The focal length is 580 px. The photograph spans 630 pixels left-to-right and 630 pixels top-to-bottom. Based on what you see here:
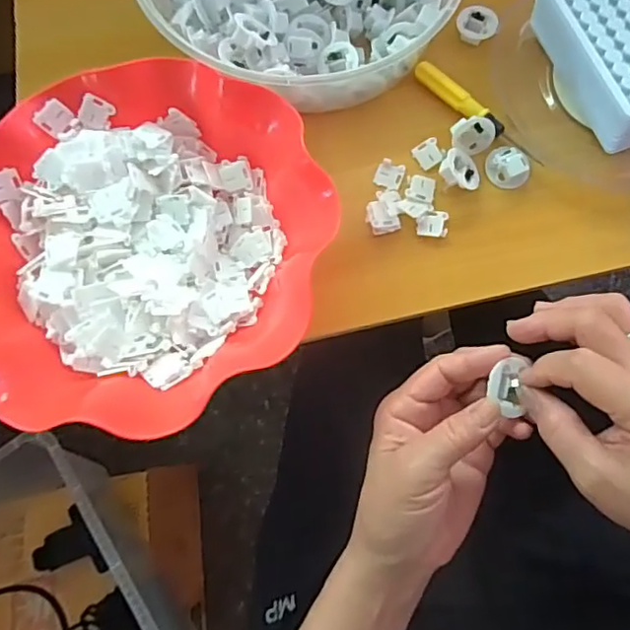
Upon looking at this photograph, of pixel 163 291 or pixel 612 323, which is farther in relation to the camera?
pixel 163 291

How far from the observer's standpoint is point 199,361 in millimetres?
375

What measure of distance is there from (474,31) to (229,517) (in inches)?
30.63

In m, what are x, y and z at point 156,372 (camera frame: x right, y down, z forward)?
(-0.089, 0.028, 0.373)

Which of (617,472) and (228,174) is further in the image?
(228,174)

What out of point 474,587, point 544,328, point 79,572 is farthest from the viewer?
point 79,572

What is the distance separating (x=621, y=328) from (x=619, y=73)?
0.576ft

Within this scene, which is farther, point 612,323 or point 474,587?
point 474,587

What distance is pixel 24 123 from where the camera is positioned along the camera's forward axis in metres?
0.39

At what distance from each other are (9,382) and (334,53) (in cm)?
29.3

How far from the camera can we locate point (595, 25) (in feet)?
1.15

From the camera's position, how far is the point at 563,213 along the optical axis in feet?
1.25

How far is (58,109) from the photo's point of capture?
15.31 inches

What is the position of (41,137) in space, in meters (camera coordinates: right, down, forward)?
(-0.175, -0.121, 0.397)

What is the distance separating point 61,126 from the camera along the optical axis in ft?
1.29

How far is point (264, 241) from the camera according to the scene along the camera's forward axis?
39.4cm

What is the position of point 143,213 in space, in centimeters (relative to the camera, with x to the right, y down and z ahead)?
(-10.9, -7.1, 39.6)

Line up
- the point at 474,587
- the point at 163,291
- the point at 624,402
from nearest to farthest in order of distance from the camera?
the point at 624,402 → the point at 163,291 → the point at 474,587

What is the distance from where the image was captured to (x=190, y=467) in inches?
37.16

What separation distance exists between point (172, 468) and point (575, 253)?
2.282 feet

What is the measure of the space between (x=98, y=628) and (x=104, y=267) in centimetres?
47.5

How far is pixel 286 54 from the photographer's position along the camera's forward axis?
394 millimetres

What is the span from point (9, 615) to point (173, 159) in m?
0.59
